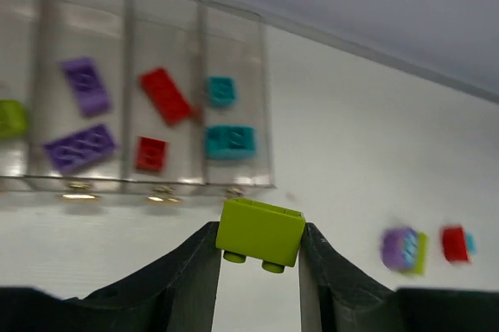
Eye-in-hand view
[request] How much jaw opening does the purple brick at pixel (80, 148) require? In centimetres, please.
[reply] 3.4 cm
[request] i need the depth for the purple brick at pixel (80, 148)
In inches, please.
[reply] 13.5 in
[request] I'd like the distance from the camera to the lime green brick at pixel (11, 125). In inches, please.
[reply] 12.7 in
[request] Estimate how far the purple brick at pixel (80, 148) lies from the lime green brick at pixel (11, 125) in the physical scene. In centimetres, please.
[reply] 6.2 cm
